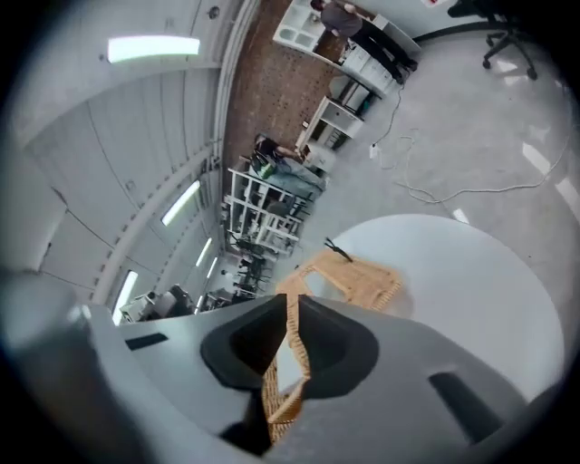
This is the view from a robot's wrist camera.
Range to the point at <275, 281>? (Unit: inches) ~131.4 in
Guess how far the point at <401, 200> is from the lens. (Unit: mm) ~836 mm
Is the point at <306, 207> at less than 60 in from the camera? No
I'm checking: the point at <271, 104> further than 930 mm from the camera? Yes
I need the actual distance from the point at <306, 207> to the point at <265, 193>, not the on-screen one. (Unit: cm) ~111.8 cm
